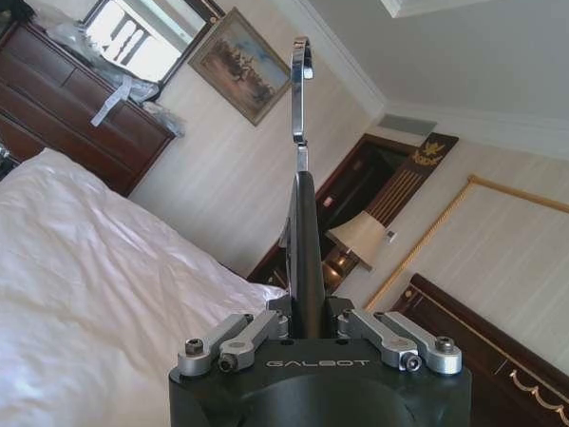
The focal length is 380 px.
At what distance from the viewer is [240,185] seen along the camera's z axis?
3735 mm

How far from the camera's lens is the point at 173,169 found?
343.1cm

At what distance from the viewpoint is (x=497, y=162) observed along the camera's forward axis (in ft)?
8.58

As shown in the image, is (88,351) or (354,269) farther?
(354,269)

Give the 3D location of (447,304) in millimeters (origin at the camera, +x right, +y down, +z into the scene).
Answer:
(975, 544, 2206)

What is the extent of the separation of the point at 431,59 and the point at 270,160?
66.46 inches

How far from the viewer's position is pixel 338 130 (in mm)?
3940

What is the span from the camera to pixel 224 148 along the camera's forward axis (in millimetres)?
3550

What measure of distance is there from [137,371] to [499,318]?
2014mm

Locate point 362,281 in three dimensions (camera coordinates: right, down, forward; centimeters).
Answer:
(60.1, 52.8, 287.4)

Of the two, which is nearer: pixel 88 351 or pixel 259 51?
pixel 88 351

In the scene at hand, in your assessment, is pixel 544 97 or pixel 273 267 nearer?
pixel 544 97

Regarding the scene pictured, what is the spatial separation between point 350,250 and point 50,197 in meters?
2.02

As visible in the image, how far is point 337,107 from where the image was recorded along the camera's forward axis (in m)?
3.85

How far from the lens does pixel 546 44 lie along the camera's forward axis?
6.541 feet

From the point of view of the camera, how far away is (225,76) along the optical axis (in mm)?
3324

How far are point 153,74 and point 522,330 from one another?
3.12 meters

